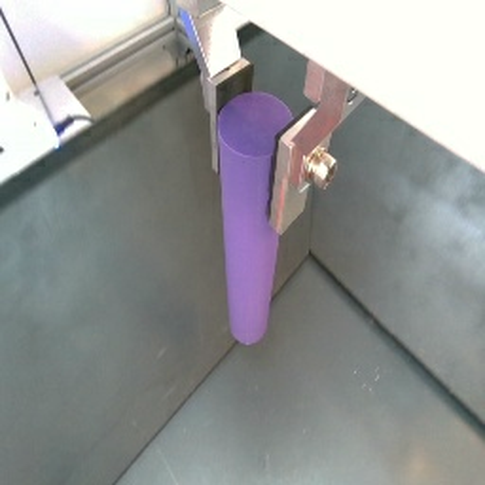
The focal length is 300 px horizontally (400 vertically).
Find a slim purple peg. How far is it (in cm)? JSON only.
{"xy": [251, 125], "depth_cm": 13.7}
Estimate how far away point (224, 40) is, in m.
0.137
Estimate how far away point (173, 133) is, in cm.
29.4
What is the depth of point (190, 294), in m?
0.313
